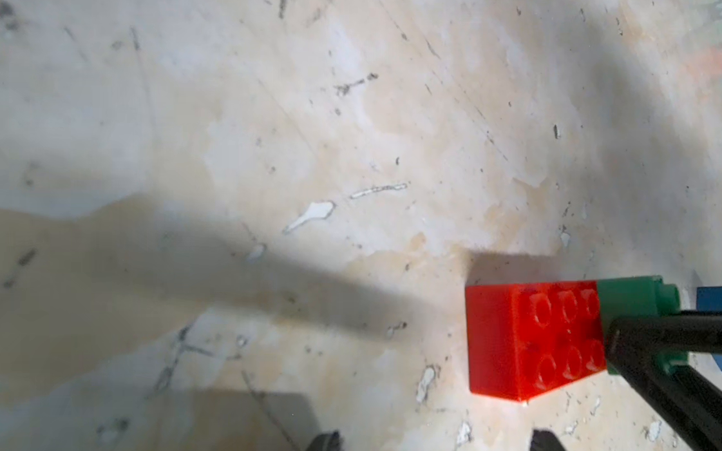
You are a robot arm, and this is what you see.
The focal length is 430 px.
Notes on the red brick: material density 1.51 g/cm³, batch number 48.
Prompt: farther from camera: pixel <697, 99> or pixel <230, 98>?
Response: pixel <697, 99>

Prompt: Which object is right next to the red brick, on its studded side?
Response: A green brick is right next to the red brick.

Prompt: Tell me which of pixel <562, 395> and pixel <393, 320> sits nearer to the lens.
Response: pixel <393, 320>

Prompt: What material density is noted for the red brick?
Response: 1.51 g/cm³

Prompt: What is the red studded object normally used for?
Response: Building toy models

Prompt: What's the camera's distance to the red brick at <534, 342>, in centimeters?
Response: 12.2

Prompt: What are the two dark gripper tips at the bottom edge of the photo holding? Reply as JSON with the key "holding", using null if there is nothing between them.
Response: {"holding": null}

